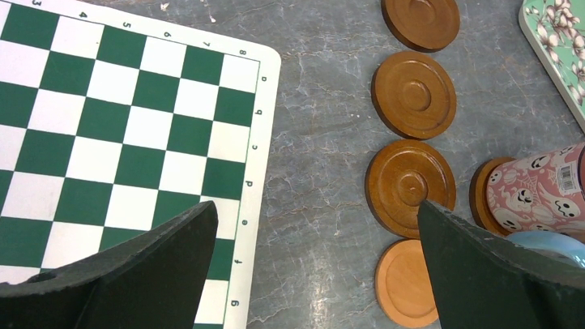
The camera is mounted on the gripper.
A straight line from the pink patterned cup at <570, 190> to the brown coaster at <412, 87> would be 19.4 cm long.
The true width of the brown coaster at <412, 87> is 10.8 cm.
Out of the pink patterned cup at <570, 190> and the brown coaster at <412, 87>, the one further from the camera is the brown coaster.
